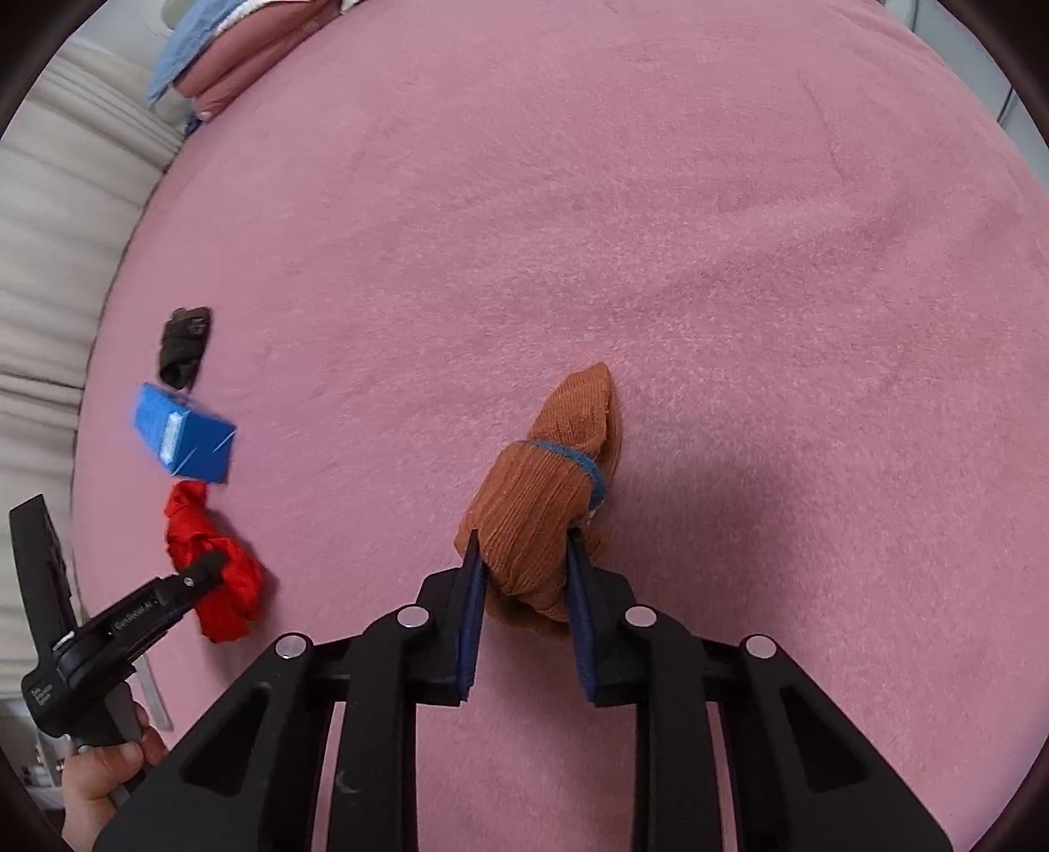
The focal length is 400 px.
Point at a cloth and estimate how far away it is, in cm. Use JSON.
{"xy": [537, 492], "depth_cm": 12.2}
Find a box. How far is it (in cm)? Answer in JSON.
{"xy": [191, 442], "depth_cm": 20.5}
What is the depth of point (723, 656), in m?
0.066
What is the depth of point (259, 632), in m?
0.208
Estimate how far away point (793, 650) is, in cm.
11.5
